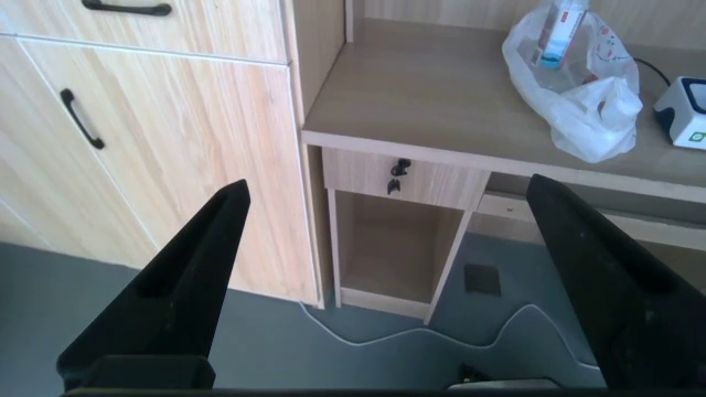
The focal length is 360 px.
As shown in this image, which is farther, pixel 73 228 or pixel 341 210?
pixel 73 228

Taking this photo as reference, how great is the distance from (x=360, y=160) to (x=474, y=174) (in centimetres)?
17.7

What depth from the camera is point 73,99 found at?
57.5 centimetres

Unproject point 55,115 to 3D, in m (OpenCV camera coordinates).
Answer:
(-0.494, -0.149, 0.609)

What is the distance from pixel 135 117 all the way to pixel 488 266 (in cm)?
94.0

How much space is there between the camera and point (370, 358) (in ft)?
3.005

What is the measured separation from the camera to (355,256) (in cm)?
96.8

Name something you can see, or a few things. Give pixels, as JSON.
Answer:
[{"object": "bag", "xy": [579, 82]}]

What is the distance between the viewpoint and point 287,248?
2.525ft

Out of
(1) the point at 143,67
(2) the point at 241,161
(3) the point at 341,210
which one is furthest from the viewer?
(3) the point at 341,210

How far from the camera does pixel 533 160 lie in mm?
512

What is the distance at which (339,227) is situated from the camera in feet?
2.467

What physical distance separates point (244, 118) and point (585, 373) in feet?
3.271

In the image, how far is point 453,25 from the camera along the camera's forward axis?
2.507ft

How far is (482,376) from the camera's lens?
2.930 feet

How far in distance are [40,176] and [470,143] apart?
0.842 m

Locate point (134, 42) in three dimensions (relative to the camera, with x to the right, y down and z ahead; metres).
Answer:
(-0.290, -0.216, 0.485)

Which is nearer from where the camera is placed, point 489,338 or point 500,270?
point 489,338
